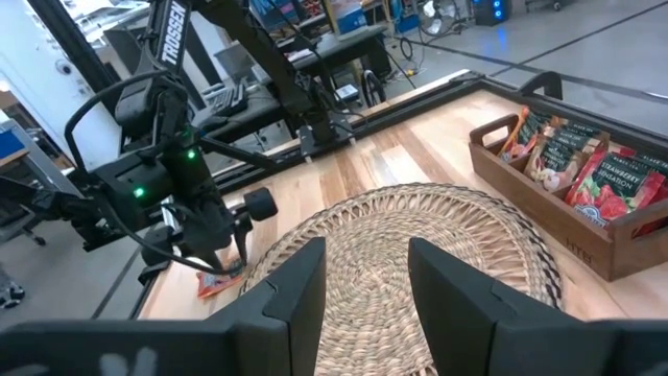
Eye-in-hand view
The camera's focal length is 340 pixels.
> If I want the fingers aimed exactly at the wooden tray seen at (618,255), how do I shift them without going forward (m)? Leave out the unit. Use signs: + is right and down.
+0.227, +0.095
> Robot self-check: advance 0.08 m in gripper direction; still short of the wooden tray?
Yep
